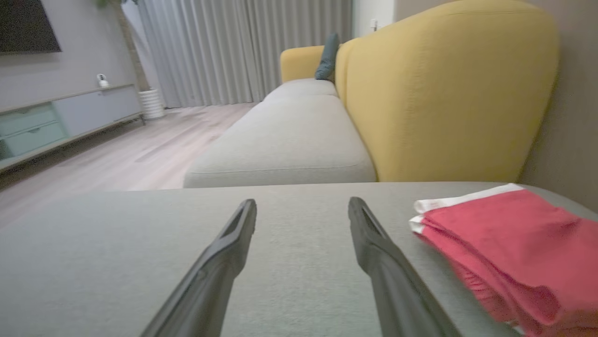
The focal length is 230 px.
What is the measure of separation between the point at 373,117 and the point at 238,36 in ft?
11.302

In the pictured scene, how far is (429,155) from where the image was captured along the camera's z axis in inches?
19.97

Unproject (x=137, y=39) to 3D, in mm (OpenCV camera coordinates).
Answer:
(-2268, -2069, 3121)

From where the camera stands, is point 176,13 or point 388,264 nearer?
point 388,264

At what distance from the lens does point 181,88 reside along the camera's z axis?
12.131 feet

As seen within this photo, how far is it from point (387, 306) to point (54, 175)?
2.441 metres

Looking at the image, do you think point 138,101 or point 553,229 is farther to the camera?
point 138,101

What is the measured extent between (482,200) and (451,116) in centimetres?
28.0

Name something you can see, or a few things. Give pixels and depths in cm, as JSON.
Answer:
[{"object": "garment", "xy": [514, 248], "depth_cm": 19.0}, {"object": "low cabinet", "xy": [60, 121], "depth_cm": 188.0}]

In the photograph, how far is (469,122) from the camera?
0.461m

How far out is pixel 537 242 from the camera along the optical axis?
0.641ft

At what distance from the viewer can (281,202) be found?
1.283 feet

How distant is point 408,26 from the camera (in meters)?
0.500

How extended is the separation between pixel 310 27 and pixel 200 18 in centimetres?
158.4

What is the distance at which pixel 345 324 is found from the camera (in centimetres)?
20.4

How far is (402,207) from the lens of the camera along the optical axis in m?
0.354

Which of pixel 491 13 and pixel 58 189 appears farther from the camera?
pixel 58 189

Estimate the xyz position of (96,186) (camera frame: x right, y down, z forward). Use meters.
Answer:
(-1.290, -0.008, 1.423)
